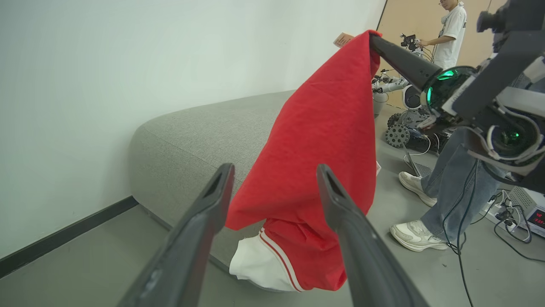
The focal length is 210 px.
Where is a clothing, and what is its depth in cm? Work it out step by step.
Position in the image: (447, 51)
Endpoints: (439, 32), (463, 38)
Size in pixels = sqrt((463 - 439)^2 + (38 - 32)^2) = 25 px
Actual size: about 19.8 cm
Distance = focal length * actual size / size in pixels = 210 * 19.8 / 25 = 166.3 cm
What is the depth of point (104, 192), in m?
0.579
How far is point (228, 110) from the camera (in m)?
0.633
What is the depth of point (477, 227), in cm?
94.5
